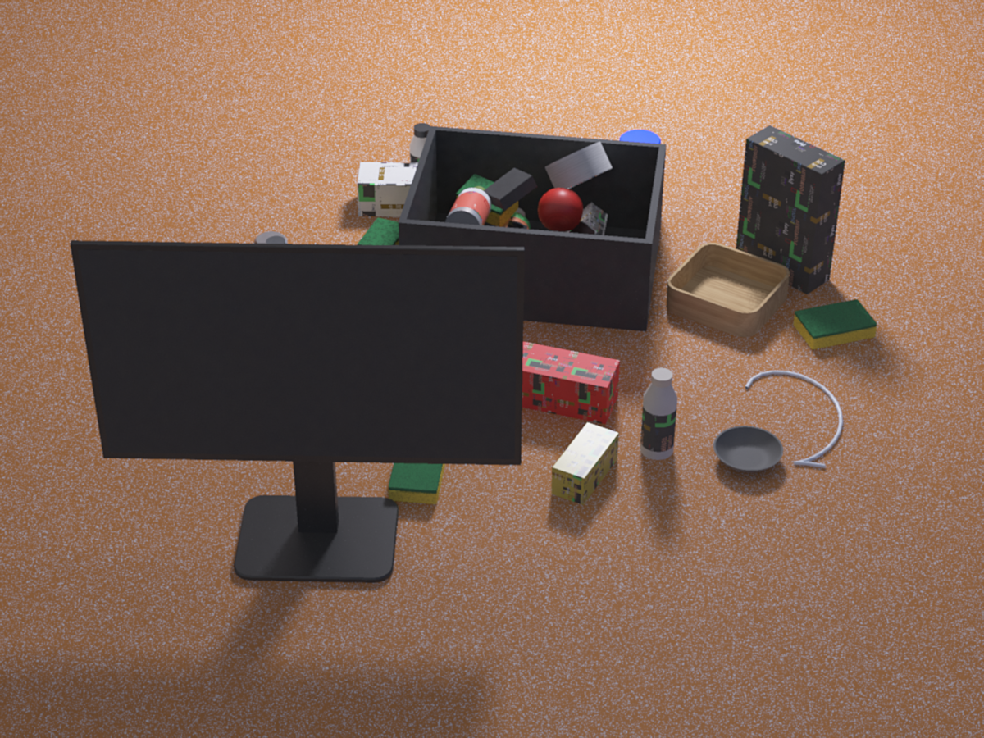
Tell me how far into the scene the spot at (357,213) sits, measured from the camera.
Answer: 3.40 m
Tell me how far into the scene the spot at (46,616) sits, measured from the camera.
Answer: 2.62 m
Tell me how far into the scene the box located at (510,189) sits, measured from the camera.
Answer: 3.18 m
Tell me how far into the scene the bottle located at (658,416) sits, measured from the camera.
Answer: 2.83 m
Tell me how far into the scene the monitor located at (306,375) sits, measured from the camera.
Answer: 2.55 m
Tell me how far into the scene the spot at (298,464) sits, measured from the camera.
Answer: 2.66 m
